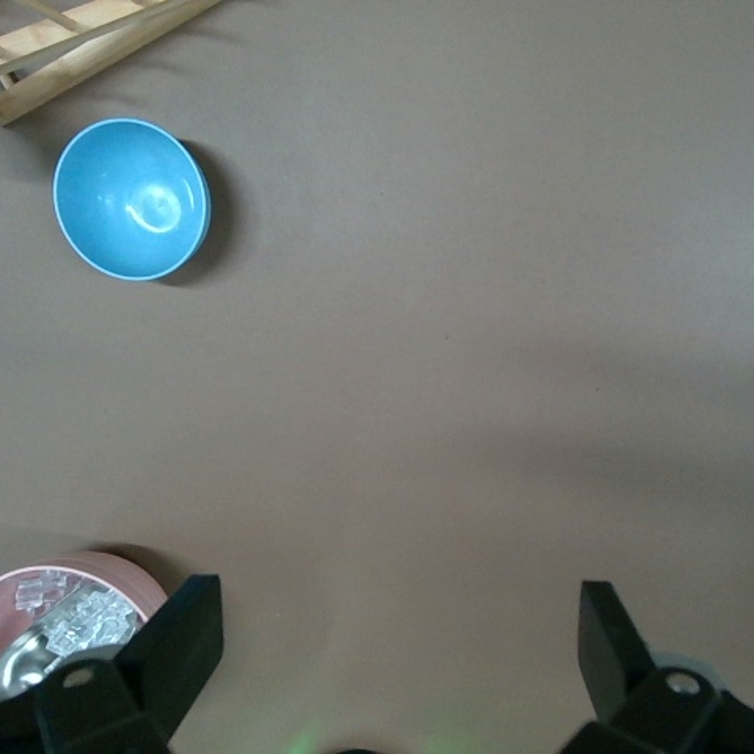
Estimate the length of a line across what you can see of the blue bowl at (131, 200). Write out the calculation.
Real size ~ 13.7 cm
Opposite edges: (131, 118), (131, 280)
Size in the image = 280 - 118 = 162 px
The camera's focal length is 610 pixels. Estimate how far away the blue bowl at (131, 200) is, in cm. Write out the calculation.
Distance from the camera = focal length * real size / size in the image = 610 * 13.7 / 162 = 51.6 cm
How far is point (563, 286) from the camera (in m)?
0.58
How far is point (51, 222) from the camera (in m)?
0.58
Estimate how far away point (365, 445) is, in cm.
61.5
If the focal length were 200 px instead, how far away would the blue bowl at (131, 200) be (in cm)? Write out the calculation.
Distance from the camera = focal length * real size / size in the image = 200 * 13.7 / 162 = 16.9 cm
